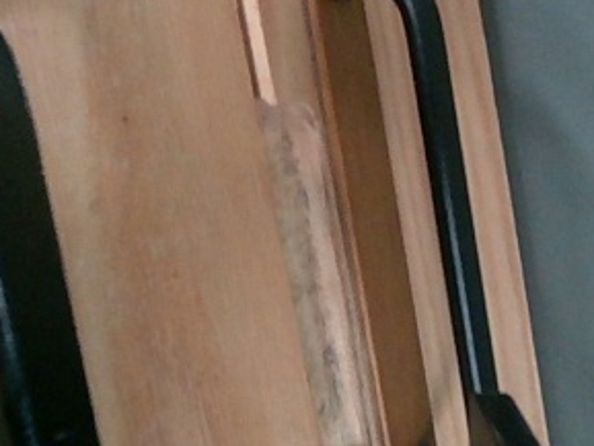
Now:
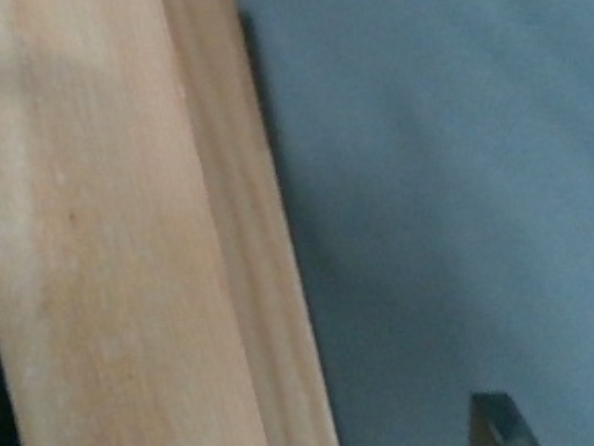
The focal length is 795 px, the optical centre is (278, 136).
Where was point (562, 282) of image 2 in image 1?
out of view
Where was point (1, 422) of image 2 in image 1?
on the gripper
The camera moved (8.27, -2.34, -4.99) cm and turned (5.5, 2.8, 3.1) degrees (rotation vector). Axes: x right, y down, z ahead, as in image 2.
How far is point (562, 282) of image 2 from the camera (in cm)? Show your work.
Same point in image 1: out of view, so can't triangulate
Depth by eye ≈ 33.2 cm
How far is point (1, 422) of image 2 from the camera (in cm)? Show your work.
Same point in image 1: it moves with the camera, so can't triangulate
Depth by eye ≈ 11.8 cm
